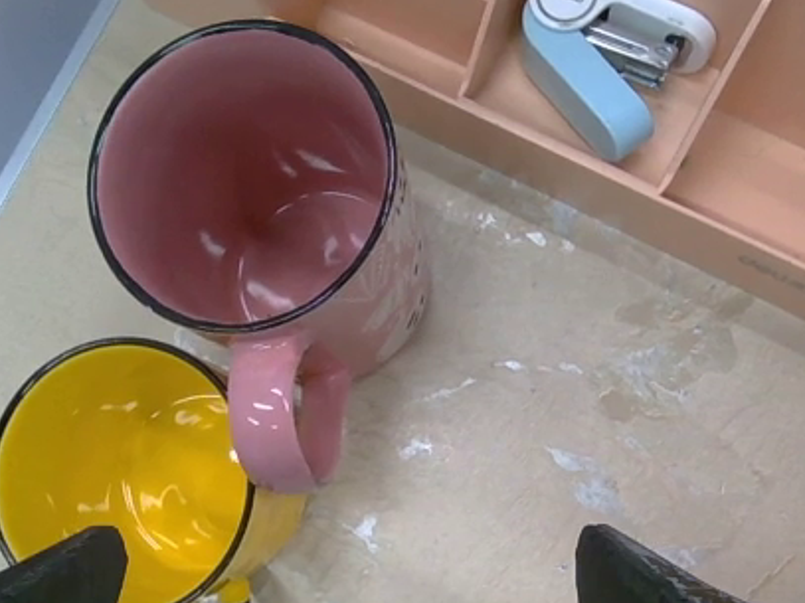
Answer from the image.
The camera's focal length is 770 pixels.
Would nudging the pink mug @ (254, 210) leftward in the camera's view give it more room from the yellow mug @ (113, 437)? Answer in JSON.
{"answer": "no"}
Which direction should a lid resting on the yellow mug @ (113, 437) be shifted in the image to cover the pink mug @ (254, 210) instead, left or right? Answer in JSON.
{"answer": "right"}
